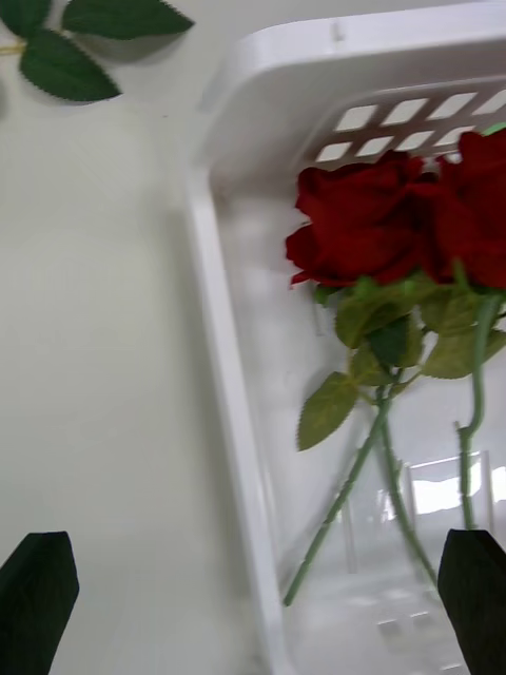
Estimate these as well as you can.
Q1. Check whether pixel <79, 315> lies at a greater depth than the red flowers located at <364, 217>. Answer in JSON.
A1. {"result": true}

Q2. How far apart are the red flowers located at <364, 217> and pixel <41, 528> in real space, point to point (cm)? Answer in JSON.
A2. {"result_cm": 29}

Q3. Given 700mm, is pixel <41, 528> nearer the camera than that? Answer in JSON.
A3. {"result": true}

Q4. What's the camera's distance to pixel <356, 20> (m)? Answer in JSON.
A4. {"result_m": 0.15}

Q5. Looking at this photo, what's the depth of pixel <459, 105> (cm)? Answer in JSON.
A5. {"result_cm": 20}

